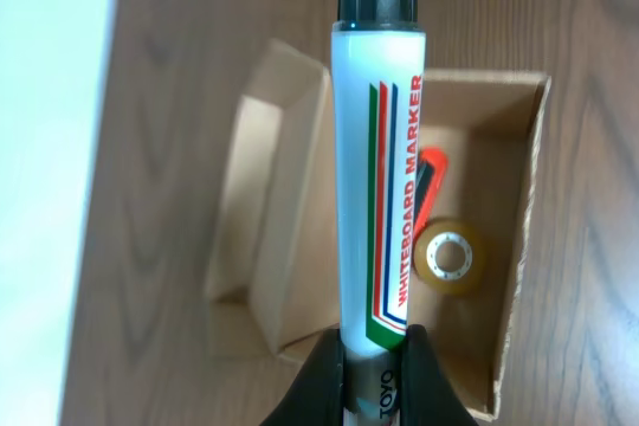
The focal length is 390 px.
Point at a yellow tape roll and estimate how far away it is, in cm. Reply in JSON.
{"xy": [453, 282], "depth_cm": 30.2}
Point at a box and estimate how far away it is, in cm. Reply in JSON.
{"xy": [483, 105], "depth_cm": 25.7}
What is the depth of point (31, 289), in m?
0.402
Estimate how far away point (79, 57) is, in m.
0.449
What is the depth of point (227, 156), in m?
0.394
